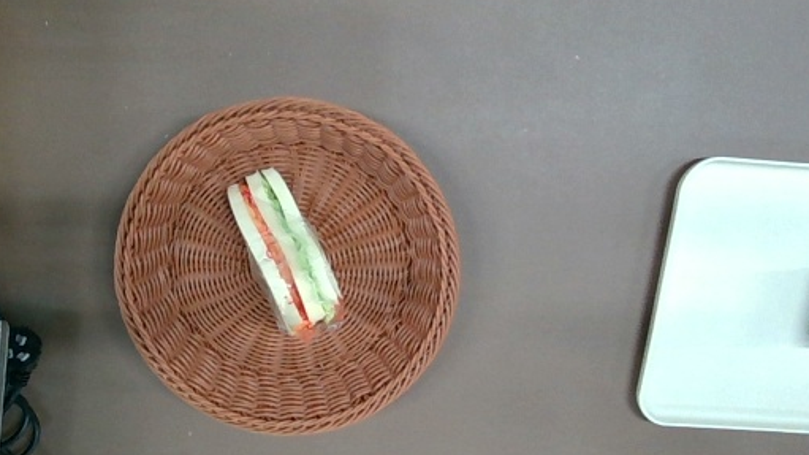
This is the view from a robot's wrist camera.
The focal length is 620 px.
| depth order the beige tray vs the sandwich - farther | beige tray |
| the round reddish-brown basket width (real) (cm) | 29.1 |
